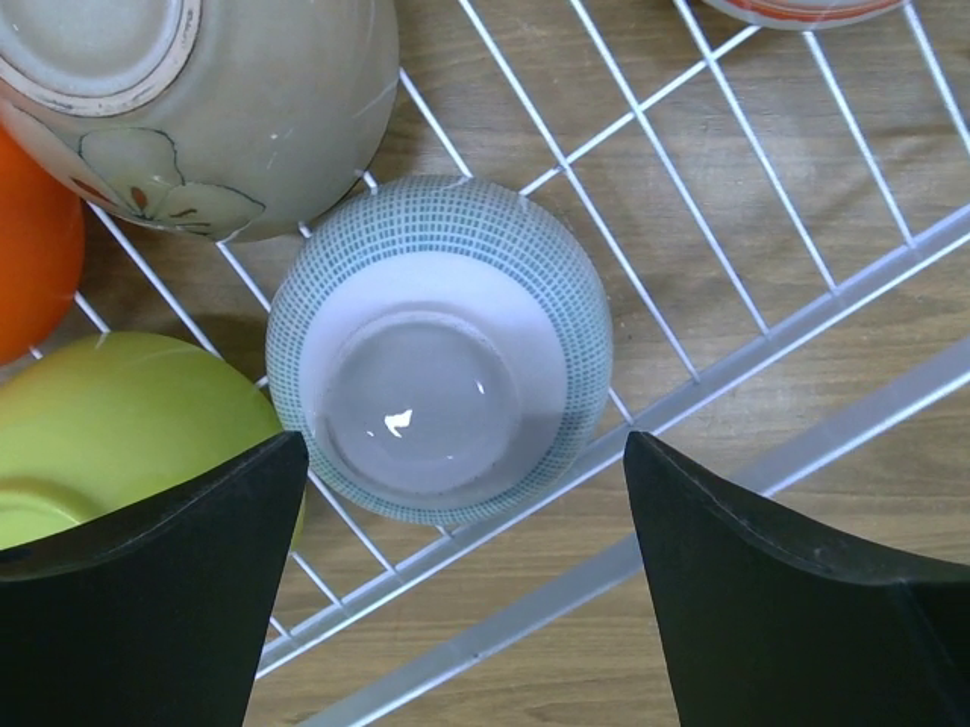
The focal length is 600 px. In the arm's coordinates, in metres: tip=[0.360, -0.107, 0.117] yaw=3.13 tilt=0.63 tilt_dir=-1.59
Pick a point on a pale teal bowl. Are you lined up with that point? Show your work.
Pale teal bowl: pixel (440, 349)
Spot straight below the gripper: (463, 445)
Gap right in the image ≈ -0.005 m
Gap up in the image ≈ 0.025 m
Image right, in the arm's axes = (cos(yaw), sin(yaw)) = (cos(3.13), sin(3.13)) = (-1.000, 0.012)
Image up, in the arm's axes = (-sin(yaw), cos(yaw)) = (-0.012, -1.000)
Move = gap right × image right + gap up × image up = -0.005 × (-1.000, 0.012) + 0.025 × (-0.012, -1.000) = (0.005, -0.025) m
Target = tip + move = (0.360, -0.107) + (0.005, -0.025) = (0.365, -0.132) m
Distance to move = √(0.005² + (-0.025)²) = 0.025 m
Lined up (within 0.02 m)? 0.025 ≥ 0.02, so no
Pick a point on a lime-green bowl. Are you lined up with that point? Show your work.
Lime-green bowl: pixel (122, 439)
Spot straight below the gripper: (463, 445)
Gap right in the image ≈ -0.097 m
Gap up in the image ≈ -0.004 m
Image right, in the arm's axes = (cos(yaw), sin(yaw)) = (cos(3.13), sin(3.13)) = (-1.000, 0.012)
Image up, in the arm's axes = (-sin(yaw), cos(yaw)) = (-0.012, -1.000)
Move = gap right × image right + gap up × image up = -0.097 × (-1.000, 0.012) + (-0.004) × (-0.012, -1.000) = (0.097, 0.003) m
Target = tip + move = (0.360, -0.107) + (0.097, 0.003) = (0.457, -0.104) m
Distance to move = √(0.097² + 0.003²) = 0.097 m
Lined up (within 0.02 m)? 0.097 ≥ 0.02, so no
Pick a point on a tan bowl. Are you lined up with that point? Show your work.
Tan bowl: pixel (228, 106)
Spot straight below the gripper: (463, 445)
Gap right in the image ≈ -0.052 m
Gap up in the image ≈ 0.080 m
Image right, in the arm's axes = (cos(yaw), sin(yaw)) = (cos(3.13), sin(3.13)) = (-1.000, 0.012)
Image up, in the arm's axes = (-sin(yaw), cos(yaw)) = (-0.012, -1.000)
Move = gap right × image right + gap up × image up = -0.052 × (-1.000, 0.012) + 0.080 × (-0.012, -1.000) = (0.051, -0.081) m
Target = tip + move = (0.360, -0.107) + (0.051, -0.081) = (0.411, -0.188) m
Distance to move = √(0.051² + (-0.081)²) = 0.096 m
Lined up (within 0.02 m)? 0.096 ≥ 0.02, so no
